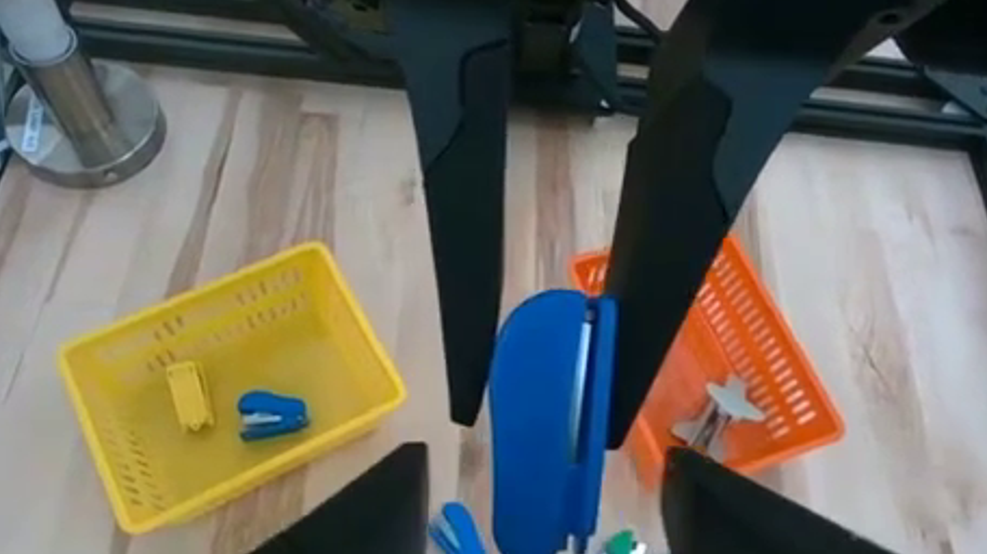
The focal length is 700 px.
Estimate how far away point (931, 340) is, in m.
0.491
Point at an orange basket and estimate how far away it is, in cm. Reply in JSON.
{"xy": [752, 362], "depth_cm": 44.2}
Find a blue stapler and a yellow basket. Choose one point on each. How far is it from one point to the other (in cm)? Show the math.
Blue stapler: pixel (544, 449), depth ≈ 9.5 cm
Yellow basket: pixel (224, 373), depth ≈ 42.7 cm
Offset in the image plane ≈ 16.5 cm
Depth offset = 42.7 - 9.5 = 33.2 cm
Distance = √(offset in the image plane² + depth offset²) = √(16.5² + 33.2²) = 37.1 cm
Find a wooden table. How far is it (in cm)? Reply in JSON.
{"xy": [871, 245], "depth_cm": 52.1}
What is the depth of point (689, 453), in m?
0.099
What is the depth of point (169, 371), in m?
0.400
